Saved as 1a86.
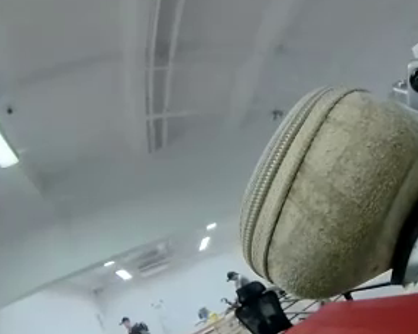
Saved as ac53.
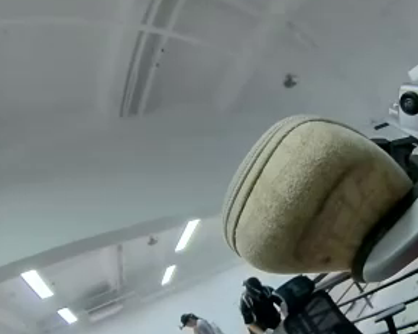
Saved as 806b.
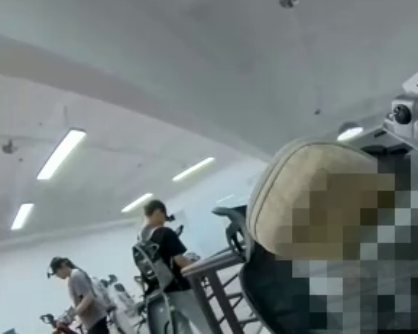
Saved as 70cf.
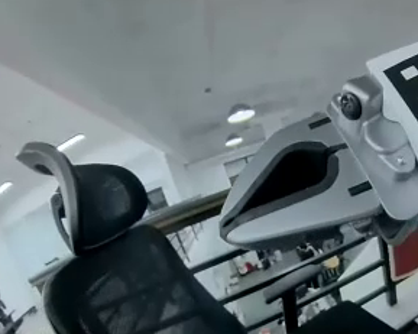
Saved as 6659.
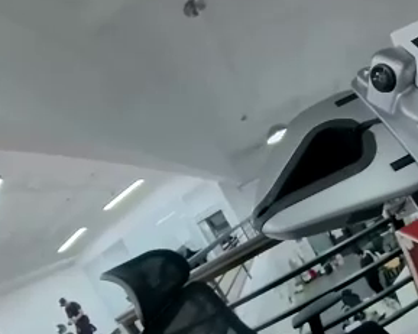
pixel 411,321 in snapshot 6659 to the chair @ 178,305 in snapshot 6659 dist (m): 1.49
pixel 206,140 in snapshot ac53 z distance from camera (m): 3.30
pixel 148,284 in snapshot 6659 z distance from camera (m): 0.68
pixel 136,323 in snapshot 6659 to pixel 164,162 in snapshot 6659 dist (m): 2.41
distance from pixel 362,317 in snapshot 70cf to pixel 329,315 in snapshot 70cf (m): 0.15
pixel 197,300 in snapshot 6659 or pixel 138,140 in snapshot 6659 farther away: pixel 138,140 in snapshot 6659
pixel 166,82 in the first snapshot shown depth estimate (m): 2.96
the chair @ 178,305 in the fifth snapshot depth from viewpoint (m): 0.71
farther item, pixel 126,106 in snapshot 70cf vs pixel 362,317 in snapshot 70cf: pixel 126,106 in snapshot 70cf
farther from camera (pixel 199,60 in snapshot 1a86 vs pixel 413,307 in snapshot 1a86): pixel 199,60 in snapshot 1a86
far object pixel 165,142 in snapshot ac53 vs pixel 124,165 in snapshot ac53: pixel 165,142 in snapshot ac53
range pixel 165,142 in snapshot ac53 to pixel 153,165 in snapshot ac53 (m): 0.43
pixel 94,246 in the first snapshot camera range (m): 3.11
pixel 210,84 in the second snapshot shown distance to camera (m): 3.24
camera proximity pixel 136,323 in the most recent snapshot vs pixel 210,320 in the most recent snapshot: pixel 210,320 in the most recent snapshot
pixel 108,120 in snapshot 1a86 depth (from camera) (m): 3.19
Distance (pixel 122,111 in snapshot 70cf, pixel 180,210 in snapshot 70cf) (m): 2.60
